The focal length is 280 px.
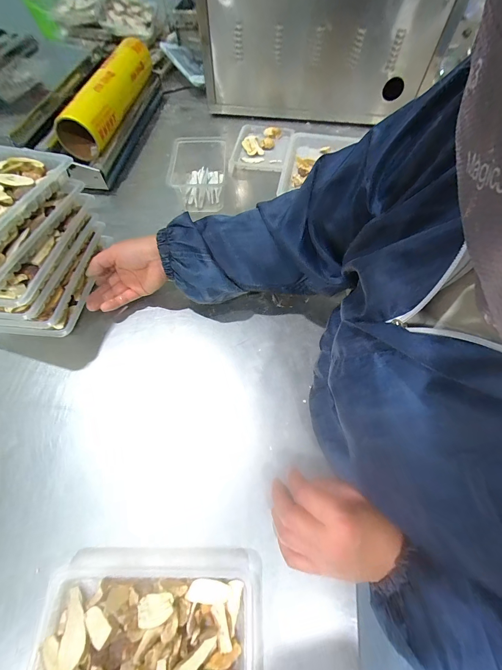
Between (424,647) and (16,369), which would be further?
(16,369)

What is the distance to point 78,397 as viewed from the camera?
0.401 m

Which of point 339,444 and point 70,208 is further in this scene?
point 70,208

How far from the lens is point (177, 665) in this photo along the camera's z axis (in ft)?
0.830

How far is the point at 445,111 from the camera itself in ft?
0.725

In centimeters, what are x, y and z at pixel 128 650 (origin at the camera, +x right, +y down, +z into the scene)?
(-11.4, 29.2, 26.1)

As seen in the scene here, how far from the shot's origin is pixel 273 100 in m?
0.838

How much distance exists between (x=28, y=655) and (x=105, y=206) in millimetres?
660

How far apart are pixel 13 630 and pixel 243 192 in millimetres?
774

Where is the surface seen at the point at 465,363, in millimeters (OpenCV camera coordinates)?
(108, 14, 142)

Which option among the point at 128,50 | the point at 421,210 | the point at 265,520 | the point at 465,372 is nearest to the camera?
the point at 465,372

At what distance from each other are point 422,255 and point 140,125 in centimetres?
79.8

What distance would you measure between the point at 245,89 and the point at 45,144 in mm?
509

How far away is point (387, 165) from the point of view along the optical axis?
10.11 inches

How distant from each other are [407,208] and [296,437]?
28.7 centimetres

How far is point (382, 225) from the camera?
235mm

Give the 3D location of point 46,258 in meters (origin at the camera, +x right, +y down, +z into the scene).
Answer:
(-0.268, -0.099, 0.368)

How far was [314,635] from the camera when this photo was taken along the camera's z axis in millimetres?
279

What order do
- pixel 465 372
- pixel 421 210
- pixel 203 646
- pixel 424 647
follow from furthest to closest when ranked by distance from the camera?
pixel 203 646 > pixel 424 647 > pixel 421 210 > pixel 465 372

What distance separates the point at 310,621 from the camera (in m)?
0.286

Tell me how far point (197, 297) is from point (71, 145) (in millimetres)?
479

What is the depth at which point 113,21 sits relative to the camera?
746 mm

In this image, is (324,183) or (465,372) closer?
(465,372)
